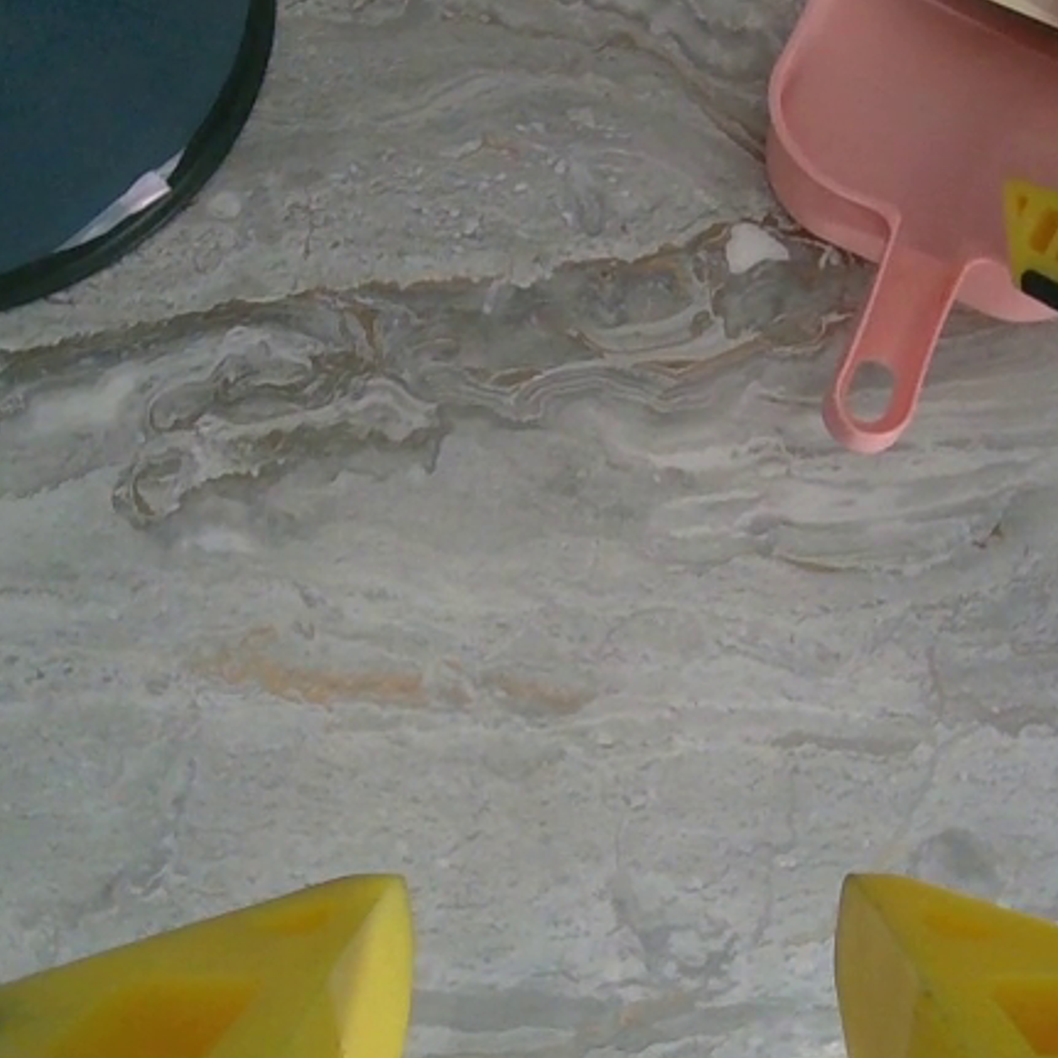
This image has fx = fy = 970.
What gripper opening do I need for the handle seen at (911, 293)? (in millimetres) Spell it out. Twenty-four millimetres.
What's the camera's distance to the handle seen at (911, 293)? (in millimetres) Spell it out. Three hundred six millimetres.
what depth is the pink dustpan seen at (919, 96) at
(in millimetres) Spell it out. Three hundred forty-six millimetres.
What's the spatial distance between the handle seen at (911, 293) and the pink dustpan seen at (919, 96)? (in millimetres) Spell it out. Ninety-three millimetres.
